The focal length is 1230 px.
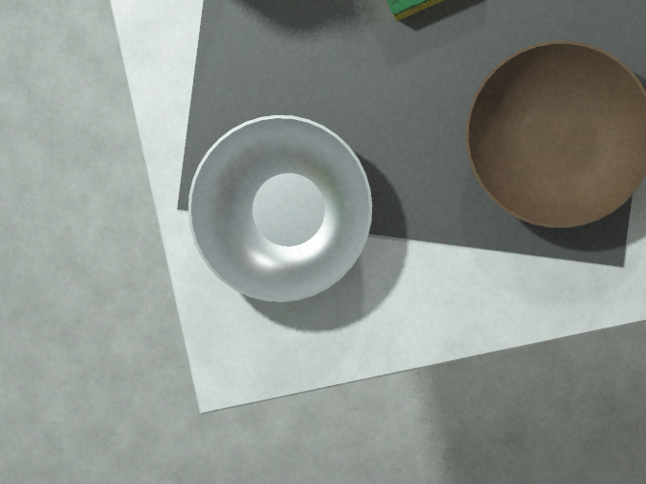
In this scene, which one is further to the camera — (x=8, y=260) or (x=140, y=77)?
(x=8, y=260)

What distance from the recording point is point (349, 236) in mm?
1254

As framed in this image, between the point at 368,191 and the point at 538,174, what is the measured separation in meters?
0.18

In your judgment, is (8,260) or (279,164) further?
(8,260)

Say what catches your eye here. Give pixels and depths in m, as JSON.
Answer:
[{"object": "bowl", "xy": [560, 133], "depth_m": 1.240}]

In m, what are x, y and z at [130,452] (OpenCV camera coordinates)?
(-0.346, 0.379, 2.211)

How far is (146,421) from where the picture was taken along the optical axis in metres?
2.21

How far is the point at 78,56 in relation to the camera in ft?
7.30

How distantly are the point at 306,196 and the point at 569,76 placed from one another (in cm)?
29.4

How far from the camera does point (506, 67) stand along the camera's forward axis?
121.4 cm

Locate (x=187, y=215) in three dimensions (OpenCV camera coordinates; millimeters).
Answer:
(-143, -28, 1305)

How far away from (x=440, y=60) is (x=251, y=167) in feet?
0.74

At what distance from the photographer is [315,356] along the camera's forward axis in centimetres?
128.4

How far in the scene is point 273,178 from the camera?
1.28 metres

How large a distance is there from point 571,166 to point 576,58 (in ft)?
0.36

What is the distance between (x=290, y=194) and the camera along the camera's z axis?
50.46 inches

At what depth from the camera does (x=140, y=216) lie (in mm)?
2208
